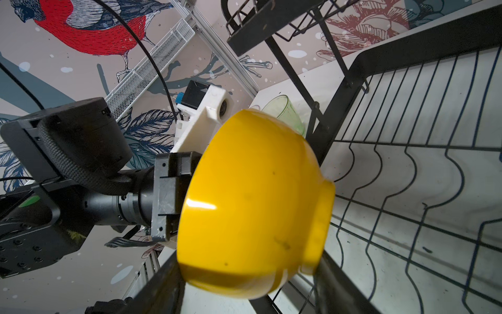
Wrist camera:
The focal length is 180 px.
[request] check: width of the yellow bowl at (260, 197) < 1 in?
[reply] No
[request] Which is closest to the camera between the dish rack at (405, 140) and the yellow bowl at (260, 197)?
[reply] The yellow bowl
